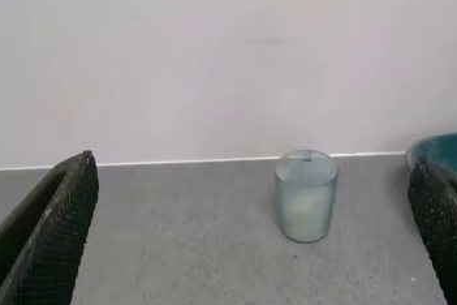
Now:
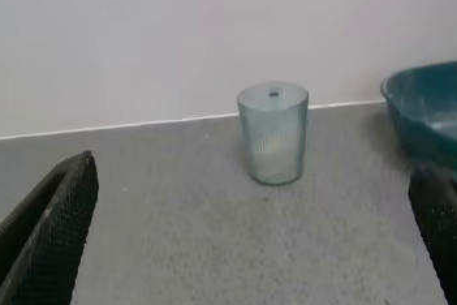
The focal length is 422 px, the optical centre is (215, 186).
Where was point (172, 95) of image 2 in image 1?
[211, 138]
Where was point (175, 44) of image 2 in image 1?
[216, 96]
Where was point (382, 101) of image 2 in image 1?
[406, 154]
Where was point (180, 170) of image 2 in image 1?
[217, 217]
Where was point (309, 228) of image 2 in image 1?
[331, 291]
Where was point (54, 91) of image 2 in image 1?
[103, 130]
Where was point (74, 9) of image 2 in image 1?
[126, 62]
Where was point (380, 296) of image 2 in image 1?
out of view
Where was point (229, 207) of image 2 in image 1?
[262, 263]
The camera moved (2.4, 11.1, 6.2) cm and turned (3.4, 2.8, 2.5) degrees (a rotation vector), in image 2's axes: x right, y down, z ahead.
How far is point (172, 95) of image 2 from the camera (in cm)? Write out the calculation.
Same point in image 1: (211, 138)
Lens distortion: small
Without the rotation = (211, 138) rotated by (-3.4, -2.8, -2.5) degrees = (189, 164)
Parallax in y = 164 − 95 = 69 px
Pixels from centre = 164 − 186 = -22 px
Depth = (focal length × move down − pixels from centre × move ahead) / parallax = (422 × 11.1 − (-22) × 6.2) / 69 = (4684.2 − (-136.4)) / 69 = 4820.6 / 69 = 69.9 cm
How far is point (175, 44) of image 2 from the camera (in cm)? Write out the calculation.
Same point in image 1: (216, 96)
Lens distortion: small
Without the rotation = (216, 96) rotated by (-3.4, -2.8, -2.5) degrees = (192, 122)
Parallax in y = 122 − 44 = 78 px
Pixels from centre = 122 − 186 = -64 px
Depth = (focal length × move down − pixels from centre × move ahead) / parallax = (422 × 11.1 − (-64) × 6.2) / 78 = (4684.2 − (-396.8)) / 78 = 5081 / 78 = 65.1 cm
